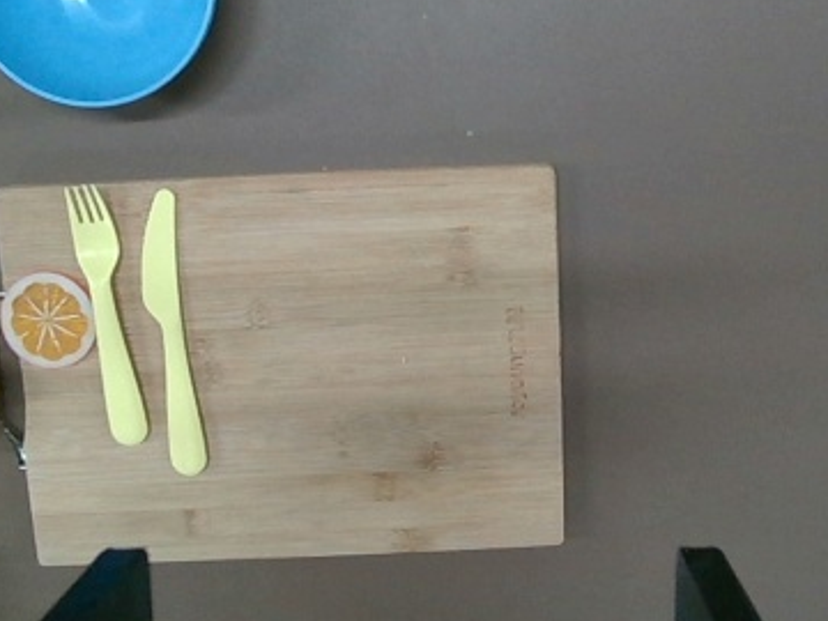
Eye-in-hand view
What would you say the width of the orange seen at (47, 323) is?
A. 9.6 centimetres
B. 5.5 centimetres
B
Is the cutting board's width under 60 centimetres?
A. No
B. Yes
B
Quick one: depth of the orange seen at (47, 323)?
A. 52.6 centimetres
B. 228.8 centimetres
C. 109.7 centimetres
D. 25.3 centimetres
A
